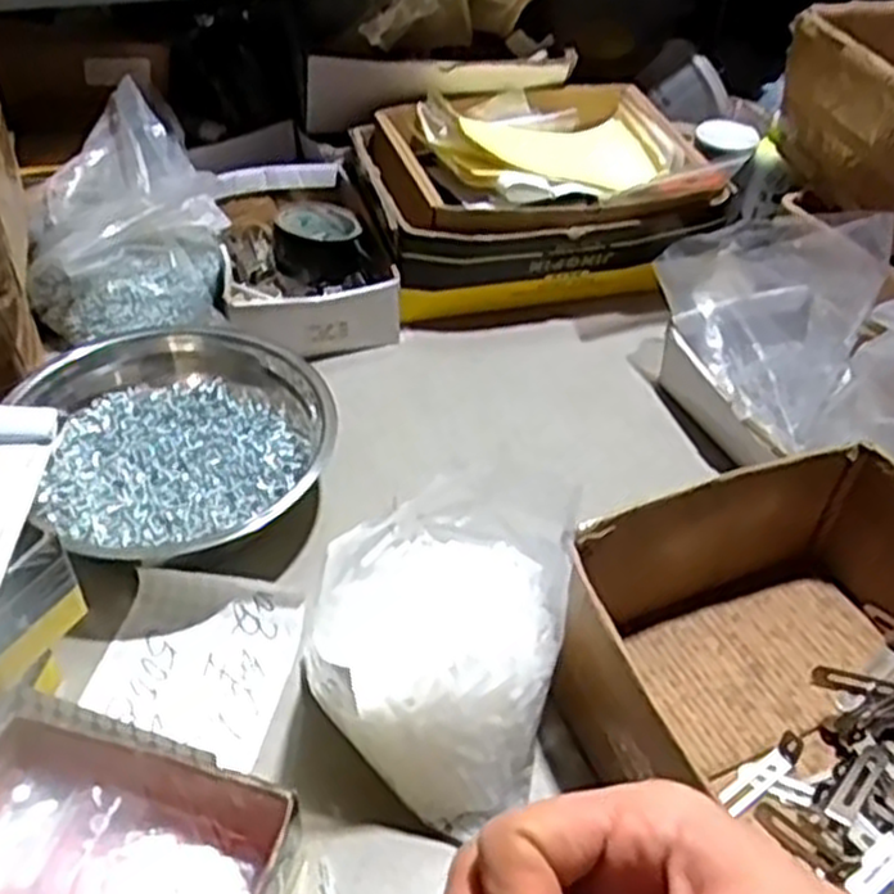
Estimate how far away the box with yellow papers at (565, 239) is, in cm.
98.8
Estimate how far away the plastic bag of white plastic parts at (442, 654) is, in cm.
60.1
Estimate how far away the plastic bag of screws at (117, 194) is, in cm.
87.8
